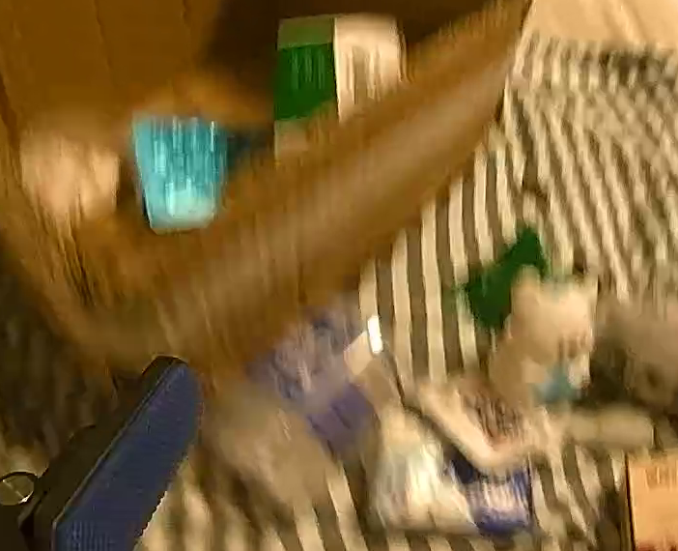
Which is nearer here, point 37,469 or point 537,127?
point 37,469

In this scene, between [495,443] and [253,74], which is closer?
[495,443]

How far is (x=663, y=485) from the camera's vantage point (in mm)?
248

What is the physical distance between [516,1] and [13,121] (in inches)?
12.35

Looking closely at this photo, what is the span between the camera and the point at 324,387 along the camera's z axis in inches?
9.85

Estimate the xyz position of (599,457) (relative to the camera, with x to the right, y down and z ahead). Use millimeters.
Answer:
(135, 103, 289)

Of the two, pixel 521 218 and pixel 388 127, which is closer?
pixel 388 127

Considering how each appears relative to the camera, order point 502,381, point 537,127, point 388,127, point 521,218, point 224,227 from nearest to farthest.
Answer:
point 224,227, point 388,127, point 502,381, point 521,218, point 537,127

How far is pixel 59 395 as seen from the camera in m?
0.288

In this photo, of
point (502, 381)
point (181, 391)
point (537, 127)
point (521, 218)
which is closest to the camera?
point (181, 391)

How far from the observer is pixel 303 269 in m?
0.252

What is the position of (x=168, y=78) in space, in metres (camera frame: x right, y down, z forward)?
(-0.133, -0.143, 0.420)

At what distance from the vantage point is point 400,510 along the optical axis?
0.805ft

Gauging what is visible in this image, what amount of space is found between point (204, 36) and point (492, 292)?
0.282 metres

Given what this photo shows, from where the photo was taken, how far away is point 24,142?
349 mm

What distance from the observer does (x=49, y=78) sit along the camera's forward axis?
1.106ft

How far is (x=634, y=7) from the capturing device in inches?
19.00

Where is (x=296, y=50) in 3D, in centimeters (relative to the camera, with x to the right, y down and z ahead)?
(-2.8, -13.1, 33.4)

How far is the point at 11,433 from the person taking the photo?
9.73 inches

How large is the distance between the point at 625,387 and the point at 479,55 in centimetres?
19.4

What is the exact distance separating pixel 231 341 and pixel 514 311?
0.136m

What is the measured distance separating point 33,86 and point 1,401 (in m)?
0.193

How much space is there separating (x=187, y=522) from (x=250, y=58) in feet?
1.149
